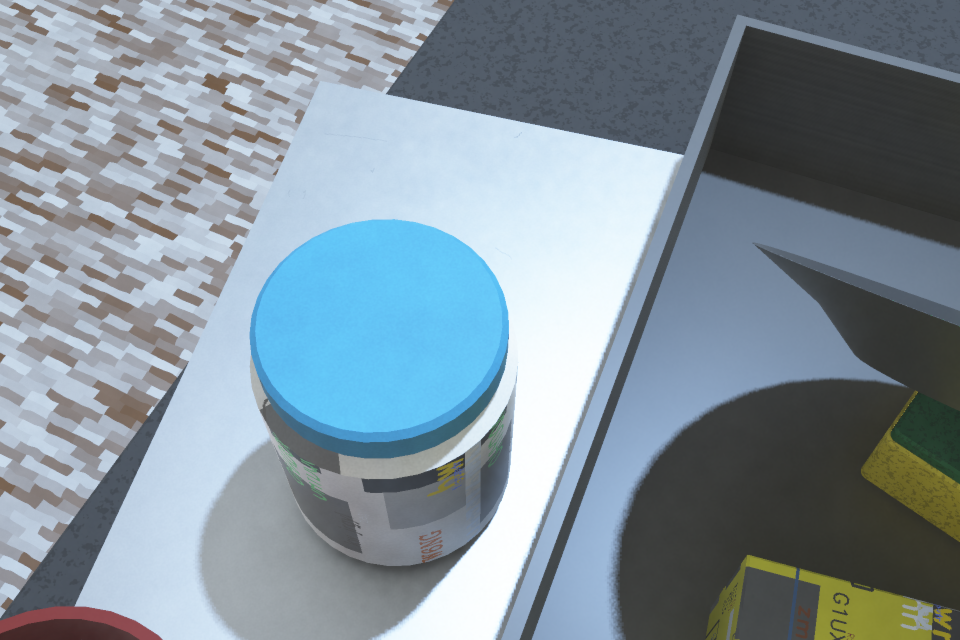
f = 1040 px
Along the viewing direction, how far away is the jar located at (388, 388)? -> 0.287 m
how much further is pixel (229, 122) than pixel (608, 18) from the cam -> 1.187 m
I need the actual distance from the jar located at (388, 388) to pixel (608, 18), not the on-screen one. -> 0.291 m
